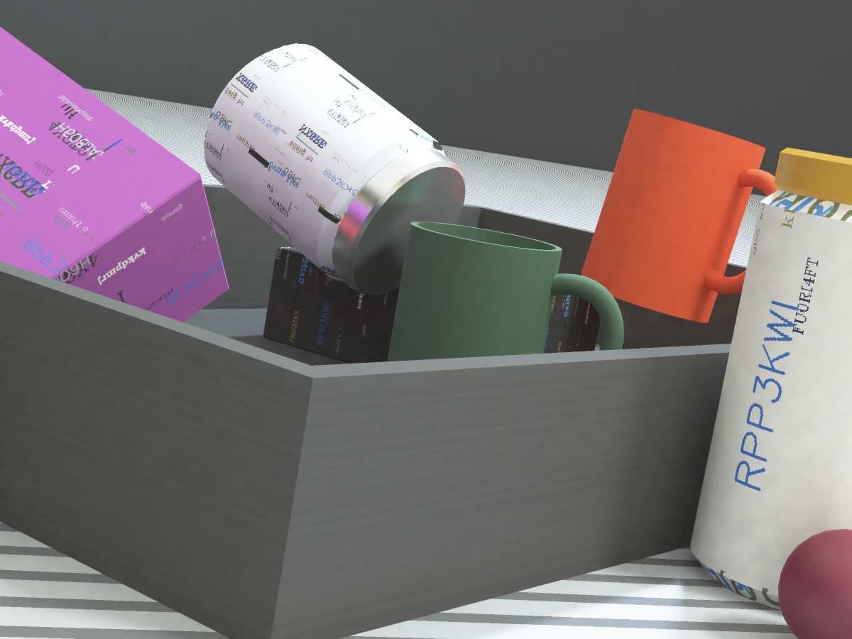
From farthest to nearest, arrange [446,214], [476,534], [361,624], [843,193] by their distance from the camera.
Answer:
[446,214], [843,193], [476,534], [361,624]

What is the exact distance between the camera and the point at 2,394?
466 mm

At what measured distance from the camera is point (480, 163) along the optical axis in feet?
11.62

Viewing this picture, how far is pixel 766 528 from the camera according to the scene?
0.51 metres

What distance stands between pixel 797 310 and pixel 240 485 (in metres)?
0.20

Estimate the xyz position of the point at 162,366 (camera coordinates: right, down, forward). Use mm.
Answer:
(-72, 13, 421)

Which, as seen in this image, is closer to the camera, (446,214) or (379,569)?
(379,569)

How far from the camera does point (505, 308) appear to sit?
2.269 feet

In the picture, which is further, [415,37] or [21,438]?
[415,37]

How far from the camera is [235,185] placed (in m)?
0.77

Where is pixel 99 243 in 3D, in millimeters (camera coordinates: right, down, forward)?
(-114, -27, 535)

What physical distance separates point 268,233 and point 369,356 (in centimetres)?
15.9

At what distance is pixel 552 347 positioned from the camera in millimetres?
864

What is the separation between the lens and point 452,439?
1.441ft

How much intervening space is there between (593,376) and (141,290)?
17.6 centimetres

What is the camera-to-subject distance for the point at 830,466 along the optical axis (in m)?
0.50

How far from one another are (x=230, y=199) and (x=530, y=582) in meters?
0.45
